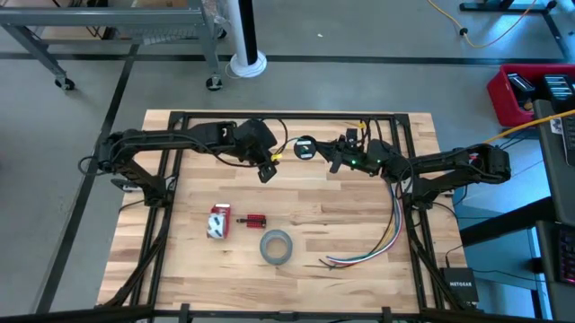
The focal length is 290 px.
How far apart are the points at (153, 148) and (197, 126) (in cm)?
11.5
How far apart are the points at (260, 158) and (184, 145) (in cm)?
21.7
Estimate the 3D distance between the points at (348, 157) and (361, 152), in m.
0.045
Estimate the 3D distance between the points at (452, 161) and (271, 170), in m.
0.462
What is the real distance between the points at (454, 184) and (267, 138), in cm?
54.4
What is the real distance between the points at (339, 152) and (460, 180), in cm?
34.0
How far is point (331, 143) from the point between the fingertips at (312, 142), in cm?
5.7
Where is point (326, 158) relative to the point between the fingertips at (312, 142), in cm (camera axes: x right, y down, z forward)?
4.2, 5.0, -1.5
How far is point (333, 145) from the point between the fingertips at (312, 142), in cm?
7.5
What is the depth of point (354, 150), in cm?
83.2
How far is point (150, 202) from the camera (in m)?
0.934
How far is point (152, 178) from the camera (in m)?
0.893
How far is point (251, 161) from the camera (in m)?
0.842
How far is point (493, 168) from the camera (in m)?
0.684
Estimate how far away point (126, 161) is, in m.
0.687
